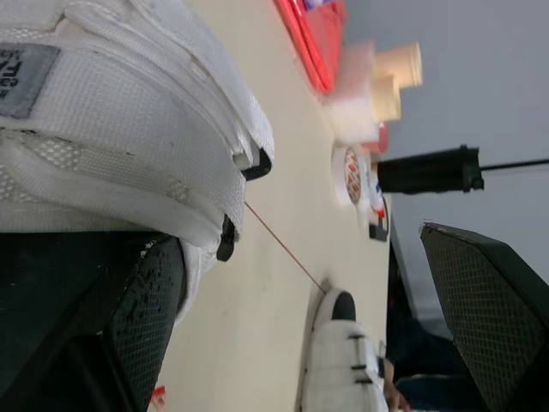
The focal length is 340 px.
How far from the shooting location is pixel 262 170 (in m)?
0.14

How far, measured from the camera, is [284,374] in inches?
11.11

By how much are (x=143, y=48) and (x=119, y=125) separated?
25 millimetres

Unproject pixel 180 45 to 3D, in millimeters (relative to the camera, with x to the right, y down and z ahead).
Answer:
(-27, -46, 97)

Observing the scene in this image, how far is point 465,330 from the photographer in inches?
3.04

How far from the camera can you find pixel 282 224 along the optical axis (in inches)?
11.96

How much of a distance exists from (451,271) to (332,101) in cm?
38.9

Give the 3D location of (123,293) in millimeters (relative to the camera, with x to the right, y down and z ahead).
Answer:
(-28, 16, 61)

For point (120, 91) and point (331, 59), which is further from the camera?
point (331, 59)

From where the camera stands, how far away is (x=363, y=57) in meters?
0.46

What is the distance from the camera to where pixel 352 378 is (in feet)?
1.01

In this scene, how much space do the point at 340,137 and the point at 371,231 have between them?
204 millimetres

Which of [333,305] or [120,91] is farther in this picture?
[333,305]

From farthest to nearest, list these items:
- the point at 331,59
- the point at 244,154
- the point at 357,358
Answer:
1. the point at 331,59
2. the point at 357,358
3. the point at 244,154

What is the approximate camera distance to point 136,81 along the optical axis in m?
0.08

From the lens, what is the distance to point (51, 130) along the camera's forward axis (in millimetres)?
68

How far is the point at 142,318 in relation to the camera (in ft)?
0.22

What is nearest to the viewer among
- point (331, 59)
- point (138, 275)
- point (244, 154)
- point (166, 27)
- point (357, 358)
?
point (138, 275)

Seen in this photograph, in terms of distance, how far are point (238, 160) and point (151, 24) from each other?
5.2 centimetres

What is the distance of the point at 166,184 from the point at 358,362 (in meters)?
0.29

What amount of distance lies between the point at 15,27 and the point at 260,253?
20.8 cm

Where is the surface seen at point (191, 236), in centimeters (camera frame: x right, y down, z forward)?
(-2.2, 0.8, 8.9)

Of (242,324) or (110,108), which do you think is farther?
(242,324)
